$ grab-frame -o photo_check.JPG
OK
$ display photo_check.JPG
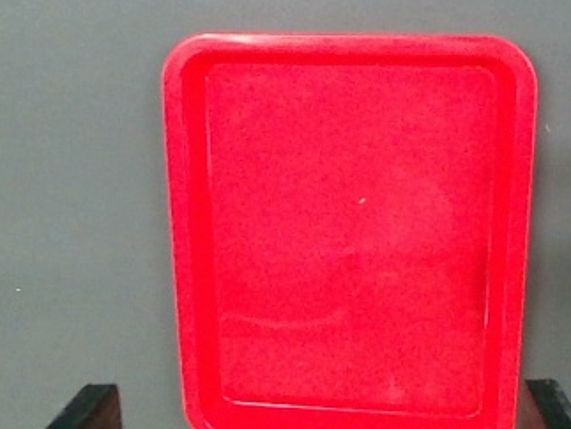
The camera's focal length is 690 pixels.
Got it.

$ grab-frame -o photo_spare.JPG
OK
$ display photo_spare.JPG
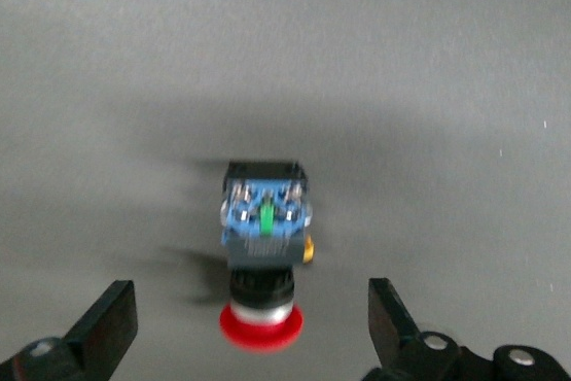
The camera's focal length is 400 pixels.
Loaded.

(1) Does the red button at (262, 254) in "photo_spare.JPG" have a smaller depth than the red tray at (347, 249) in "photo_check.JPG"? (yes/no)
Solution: Yes.
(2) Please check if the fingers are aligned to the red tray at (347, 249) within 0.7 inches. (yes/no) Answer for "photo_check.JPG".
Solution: No.
